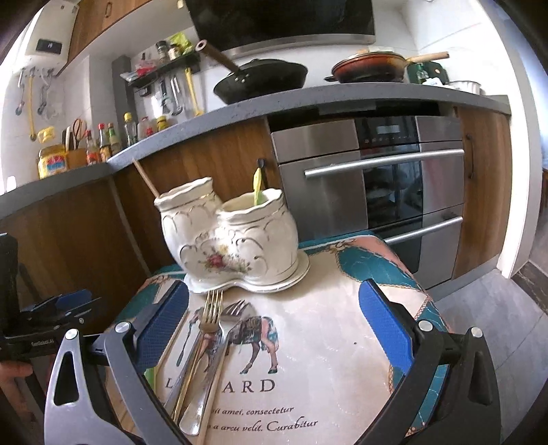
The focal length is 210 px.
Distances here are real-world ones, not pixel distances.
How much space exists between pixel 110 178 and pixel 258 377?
2.039 ft

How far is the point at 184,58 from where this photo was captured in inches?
28.65

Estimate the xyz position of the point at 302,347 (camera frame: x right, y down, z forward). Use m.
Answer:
(0.029, 0.114, 0.170)

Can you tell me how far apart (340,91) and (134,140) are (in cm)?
83.5

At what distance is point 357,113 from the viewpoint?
0.514m

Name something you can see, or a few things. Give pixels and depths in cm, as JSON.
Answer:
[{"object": "silver fork", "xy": [219, 349], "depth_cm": 18.8}, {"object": "white double-pot ceramic holder", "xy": [229, 240], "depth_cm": 22.7}, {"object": "gold fork", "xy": [202, 342], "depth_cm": 20.0}, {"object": "yellow-green utensil", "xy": [257, 187], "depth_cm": 27.1}, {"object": "oven", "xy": [377, 185], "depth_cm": 48.0}]

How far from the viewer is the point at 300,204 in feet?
1.651

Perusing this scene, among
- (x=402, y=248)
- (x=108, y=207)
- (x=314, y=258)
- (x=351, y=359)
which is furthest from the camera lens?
(x=402, y=248)

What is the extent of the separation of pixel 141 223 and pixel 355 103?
27.76 inches

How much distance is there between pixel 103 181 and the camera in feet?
1.478

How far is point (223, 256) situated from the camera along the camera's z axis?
24.1 centimetres

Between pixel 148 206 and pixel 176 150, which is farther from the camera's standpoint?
pixel 148 206

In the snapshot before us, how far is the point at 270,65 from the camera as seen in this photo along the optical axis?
1.705 ft

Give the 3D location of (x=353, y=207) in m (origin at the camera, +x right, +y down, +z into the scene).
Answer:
(0.208, -0.043, 0.503)

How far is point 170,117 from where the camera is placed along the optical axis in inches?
35.27

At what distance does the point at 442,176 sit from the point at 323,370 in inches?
24.13

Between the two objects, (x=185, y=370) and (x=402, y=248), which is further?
(x=402, y=248)

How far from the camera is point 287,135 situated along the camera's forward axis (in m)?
0.445
